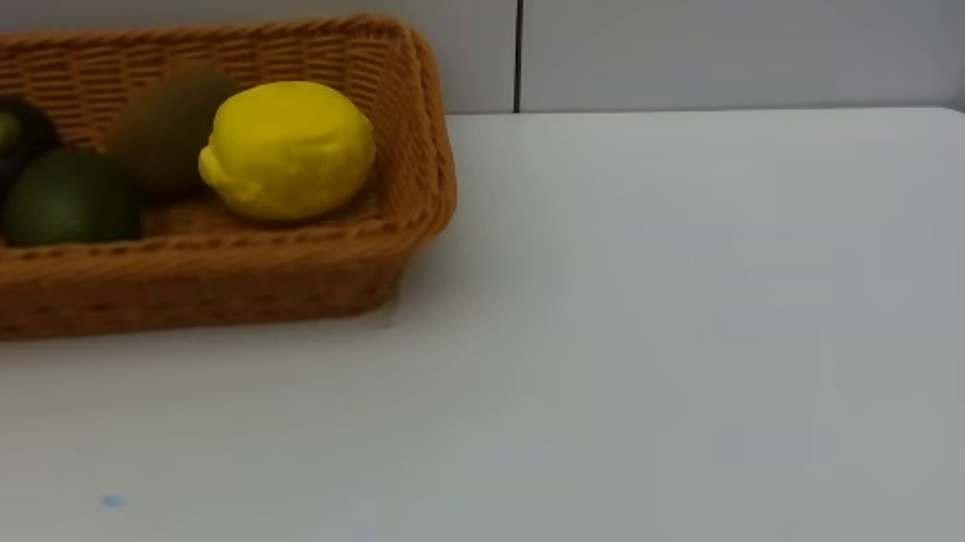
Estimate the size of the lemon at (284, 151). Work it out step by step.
Actual size ≈ 8.4 cm
Endpoints: (203, 151), (374, 151)
Size in pixels = 374 − 203 = 171 px
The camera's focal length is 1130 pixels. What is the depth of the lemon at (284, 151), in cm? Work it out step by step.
Depth = focal length × actual size ÷ size in pixels = 1130 × 8.4 ÷ 171 = 55.5 cm
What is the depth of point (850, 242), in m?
0.593
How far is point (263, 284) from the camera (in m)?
0.514
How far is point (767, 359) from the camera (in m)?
0.534
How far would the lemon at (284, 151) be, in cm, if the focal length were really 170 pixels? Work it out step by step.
Depth = focal length × actual size ÷ size in pixels = 170 × 8.4 ÷ 171 = 8.4 cm
